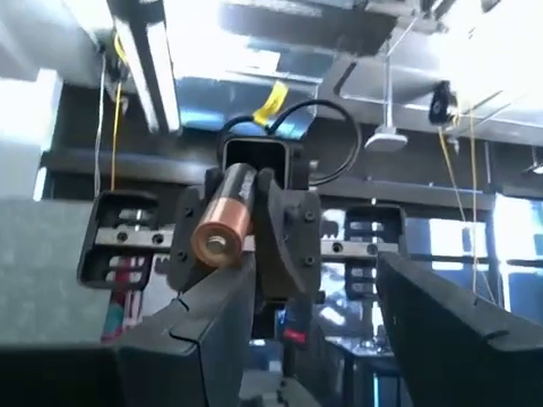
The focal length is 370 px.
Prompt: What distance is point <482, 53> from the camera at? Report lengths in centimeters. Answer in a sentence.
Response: The z-distance from the camera to point <482, 53> is 286.5 centimeters.

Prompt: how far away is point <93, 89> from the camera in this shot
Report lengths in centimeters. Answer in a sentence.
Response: In camera coordinates, point <93, 89> has a depth of 348.3 centimeters.

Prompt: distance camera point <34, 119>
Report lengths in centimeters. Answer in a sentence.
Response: Point <34, 119> is at a depth of 321.9 centimeters.

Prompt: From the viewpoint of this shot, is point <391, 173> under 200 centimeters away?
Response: nope

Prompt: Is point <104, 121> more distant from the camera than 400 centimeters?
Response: nope

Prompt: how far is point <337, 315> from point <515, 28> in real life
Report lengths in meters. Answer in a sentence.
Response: Point <515, 28> and point <337, 315> sit about 2.629 meters from each other.

